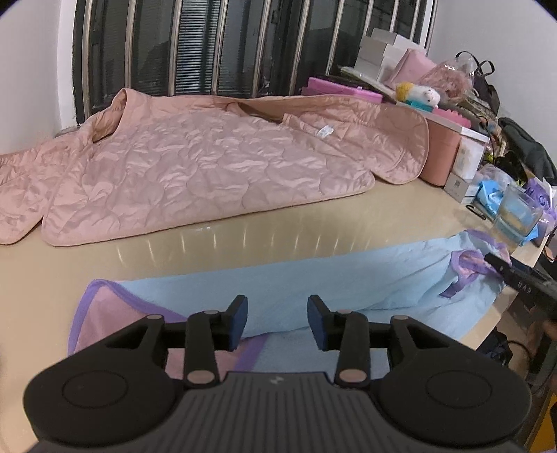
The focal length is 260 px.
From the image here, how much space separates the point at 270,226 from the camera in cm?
30.1

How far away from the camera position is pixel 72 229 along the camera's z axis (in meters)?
0.237

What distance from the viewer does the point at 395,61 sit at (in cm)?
63.6

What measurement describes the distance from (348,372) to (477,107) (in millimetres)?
960

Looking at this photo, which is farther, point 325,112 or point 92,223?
point 325,112

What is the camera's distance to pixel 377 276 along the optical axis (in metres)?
0.255

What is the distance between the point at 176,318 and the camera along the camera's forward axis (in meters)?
0.186

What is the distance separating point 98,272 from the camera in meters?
0.210

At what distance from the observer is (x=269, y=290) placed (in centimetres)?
22.6

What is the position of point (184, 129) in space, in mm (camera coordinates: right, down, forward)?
(-213, -245, 531)

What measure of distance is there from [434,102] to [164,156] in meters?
0.618

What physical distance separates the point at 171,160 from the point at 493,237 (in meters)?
0.574

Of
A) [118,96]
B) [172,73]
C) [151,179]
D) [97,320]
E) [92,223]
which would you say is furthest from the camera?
[172,73]

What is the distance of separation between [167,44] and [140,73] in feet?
0.381

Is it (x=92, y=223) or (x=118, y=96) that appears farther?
(x=118, y=96)

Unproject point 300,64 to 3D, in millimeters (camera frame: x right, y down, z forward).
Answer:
(78, -590, 748)

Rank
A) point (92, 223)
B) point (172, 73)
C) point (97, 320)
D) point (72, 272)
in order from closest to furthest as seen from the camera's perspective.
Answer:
point (97, 320), point (72, 272), point (92, 223), point (172, 73)

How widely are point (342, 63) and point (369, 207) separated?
73.4 cm

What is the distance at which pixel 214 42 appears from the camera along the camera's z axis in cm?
60.9

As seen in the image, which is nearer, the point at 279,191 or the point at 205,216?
the point at 205,216

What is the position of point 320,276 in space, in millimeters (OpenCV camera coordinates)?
(40, 38, 246)

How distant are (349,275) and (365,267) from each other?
0.024 m

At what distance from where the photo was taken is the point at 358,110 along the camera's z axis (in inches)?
23.79
